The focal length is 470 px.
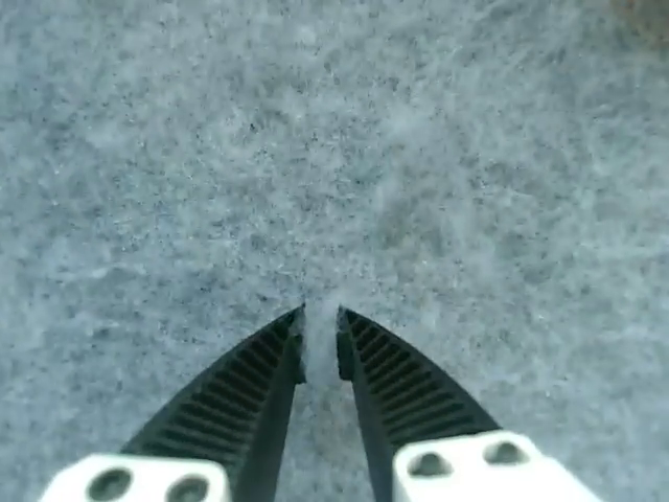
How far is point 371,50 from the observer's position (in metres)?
0.140

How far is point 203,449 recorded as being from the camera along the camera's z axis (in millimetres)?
82

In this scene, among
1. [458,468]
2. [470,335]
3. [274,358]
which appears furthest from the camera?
[470,335]

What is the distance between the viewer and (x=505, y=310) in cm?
13.2

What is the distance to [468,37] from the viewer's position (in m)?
0.138

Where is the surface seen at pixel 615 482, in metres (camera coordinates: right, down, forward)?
(0.076, 0.062, 0.127)

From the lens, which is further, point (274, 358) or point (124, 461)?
point (274, 358)

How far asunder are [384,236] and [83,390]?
0.101 metres

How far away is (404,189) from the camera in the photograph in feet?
0.448

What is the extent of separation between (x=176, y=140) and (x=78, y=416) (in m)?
0.088

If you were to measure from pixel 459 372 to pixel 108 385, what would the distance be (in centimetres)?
10.3

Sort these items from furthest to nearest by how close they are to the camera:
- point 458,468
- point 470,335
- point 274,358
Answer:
point 470,335, point 274,358, point 458,468

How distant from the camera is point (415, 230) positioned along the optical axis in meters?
0.135

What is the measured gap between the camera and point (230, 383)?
0.328ft

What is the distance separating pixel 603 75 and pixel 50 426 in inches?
7.52

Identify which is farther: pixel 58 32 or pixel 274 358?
pixel 58 32

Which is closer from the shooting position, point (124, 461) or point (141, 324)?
point (124, 461)

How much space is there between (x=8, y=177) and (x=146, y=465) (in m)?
0.118

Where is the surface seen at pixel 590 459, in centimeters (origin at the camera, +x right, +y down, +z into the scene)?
(6.9, 5.6, 12.8)

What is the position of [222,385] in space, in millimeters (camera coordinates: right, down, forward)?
(-24, 28, 99)

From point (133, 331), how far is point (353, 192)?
0.078m

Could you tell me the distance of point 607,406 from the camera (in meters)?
0.128

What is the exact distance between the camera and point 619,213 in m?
0.131
